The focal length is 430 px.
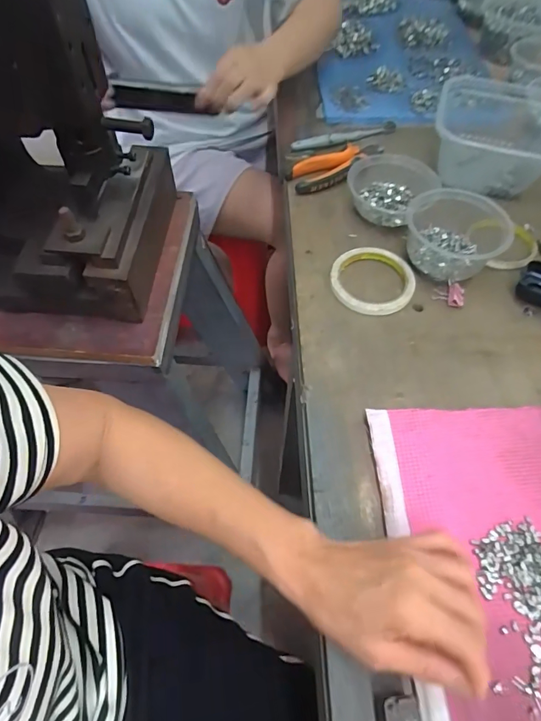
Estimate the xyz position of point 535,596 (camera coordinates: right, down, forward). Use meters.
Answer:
(0.203, 0.181, 0.328)

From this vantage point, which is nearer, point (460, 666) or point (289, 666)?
point (460, 666)

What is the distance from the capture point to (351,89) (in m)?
0.71

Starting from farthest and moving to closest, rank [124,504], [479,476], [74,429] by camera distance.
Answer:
[124,504] > [479,476] > [74,429]

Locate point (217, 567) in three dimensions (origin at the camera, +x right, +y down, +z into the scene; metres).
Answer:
(-0.121, 0.469, 0.968)

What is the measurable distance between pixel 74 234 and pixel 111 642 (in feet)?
1.30

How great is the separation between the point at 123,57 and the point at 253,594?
1.08 metres

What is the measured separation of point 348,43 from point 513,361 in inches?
26.51

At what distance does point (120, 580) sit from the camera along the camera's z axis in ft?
1.56

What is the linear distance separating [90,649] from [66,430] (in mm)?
205

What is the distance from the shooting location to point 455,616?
0.27 metres

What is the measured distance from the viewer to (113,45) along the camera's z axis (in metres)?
0.69

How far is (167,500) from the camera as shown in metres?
0.33

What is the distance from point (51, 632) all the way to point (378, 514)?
256mm

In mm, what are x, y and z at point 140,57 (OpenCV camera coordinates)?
(-219, -509, 728)

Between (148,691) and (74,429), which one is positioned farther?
(148,691)

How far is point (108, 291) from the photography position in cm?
47.6

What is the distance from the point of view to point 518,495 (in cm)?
37.3

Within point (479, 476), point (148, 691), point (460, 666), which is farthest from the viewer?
point (148, 691)

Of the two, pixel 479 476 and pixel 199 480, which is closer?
pixel 199 480

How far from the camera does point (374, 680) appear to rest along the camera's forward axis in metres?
0.31

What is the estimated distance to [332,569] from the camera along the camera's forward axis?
290mm

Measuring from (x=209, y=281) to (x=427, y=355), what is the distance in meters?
0.45
